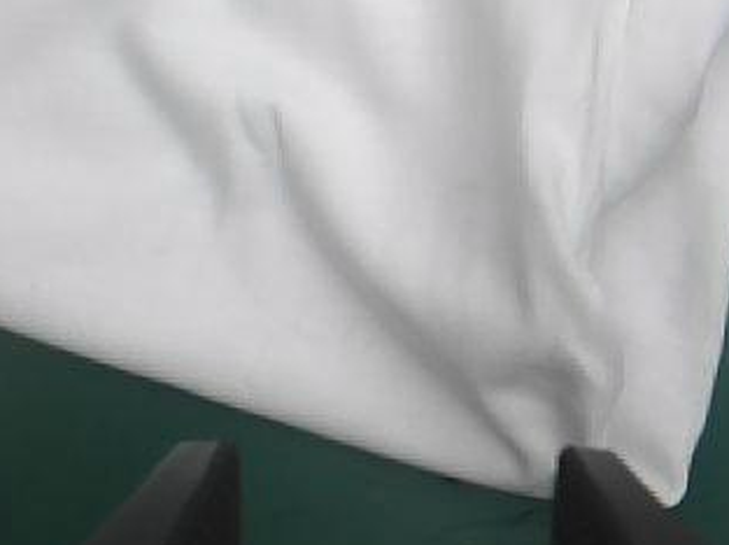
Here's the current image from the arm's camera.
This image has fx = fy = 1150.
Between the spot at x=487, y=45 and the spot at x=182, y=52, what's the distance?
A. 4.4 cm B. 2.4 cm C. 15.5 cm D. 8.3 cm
D. 8.3 cm
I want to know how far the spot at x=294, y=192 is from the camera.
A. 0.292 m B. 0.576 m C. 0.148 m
A. 0.292 m
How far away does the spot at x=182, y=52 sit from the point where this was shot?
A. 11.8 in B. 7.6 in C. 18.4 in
A. 11.8 in
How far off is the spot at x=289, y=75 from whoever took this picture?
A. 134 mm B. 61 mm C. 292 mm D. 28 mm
C. 292 mm
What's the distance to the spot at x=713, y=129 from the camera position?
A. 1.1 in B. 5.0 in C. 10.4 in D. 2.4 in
C. 10.4 in
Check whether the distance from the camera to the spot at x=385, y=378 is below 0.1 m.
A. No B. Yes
A. No
